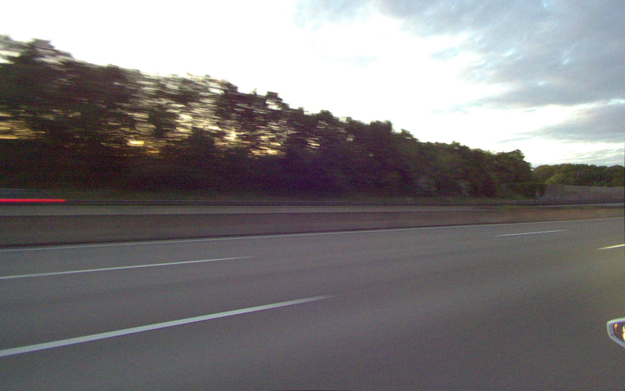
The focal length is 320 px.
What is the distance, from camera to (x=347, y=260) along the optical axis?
7.67 meters

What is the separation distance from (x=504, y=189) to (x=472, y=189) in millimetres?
16178

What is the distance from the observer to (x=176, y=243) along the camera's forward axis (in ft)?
32.5

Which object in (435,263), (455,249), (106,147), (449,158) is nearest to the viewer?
(435,263)

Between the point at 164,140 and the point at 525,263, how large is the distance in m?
35.5

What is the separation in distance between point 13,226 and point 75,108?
28584 mm

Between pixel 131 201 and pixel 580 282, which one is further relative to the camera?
pixel 131 201

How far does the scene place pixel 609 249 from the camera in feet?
34.0

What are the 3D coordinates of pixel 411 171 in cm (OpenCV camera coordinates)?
(1622, -431, 5381)

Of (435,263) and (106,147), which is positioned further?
(106,147)

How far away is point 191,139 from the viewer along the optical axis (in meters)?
35.9

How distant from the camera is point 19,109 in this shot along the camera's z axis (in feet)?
90.3

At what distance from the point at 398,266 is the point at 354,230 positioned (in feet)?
25.1

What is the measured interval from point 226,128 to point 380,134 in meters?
23.8

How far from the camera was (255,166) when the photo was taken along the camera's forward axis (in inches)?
1566

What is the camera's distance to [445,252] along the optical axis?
9.23 meters

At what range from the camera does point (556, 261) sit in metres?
8.08

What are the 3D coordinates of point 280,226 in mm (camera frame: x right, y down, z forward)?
(-1385, 1119, 13010)

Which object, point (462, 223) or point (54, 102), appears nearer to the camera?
point (462, 223)

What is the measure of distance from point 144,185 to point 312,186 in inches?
790

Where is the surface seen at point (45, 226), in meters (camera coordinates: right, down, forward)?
(-7.72, 0.78, 9.18)

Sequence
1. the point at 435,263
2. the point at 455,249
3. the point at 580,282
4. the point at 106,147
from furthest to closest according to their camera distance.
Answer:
the point at 106,147 → the point at 455,249 → the point at 435,263 → the point at 580,282

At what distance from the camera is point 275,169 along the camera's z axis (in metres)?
39.3
